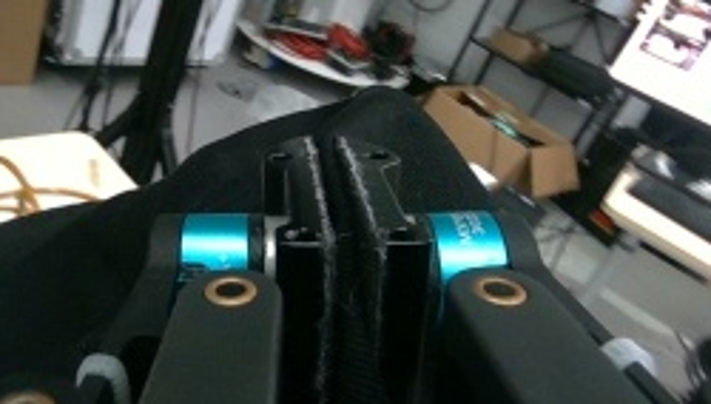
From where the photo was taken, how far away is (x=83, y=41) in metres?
2.004

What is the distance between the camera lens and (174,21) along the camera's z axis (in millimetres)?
1433

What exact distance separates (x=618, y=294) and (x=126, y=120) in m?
2.003

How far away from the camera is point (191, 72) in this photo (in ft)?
8.861

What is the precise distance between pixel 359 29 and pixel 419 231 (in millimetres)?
3397

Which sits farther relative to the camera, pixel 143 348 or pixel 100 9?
pixel 100 9

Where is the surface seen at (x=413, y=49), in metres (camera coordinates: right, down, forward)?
(0.319, -0.867, 3.547)

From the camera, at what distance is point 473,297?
0.232 ft

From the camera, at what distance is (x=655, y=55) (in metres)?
1.588

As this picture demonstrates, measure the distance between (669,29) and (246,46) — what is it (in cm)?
206.4

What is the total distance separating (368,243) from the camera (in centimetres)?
8.4

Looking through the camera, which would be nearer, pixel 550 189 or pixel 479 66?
pixel 550 189

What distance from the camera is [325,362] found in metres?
0.085

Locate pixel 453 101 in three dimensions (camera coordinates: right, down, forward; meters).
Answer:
(0.420, -0.449, 2.798)

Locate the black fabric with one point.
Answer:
(12, 317)

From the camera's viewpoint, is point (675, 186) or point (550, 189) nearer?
point (675, 186)

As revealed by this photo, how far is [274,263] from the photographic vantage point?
0.270 ft

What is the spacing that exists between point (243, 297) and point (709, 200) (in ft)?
5.681
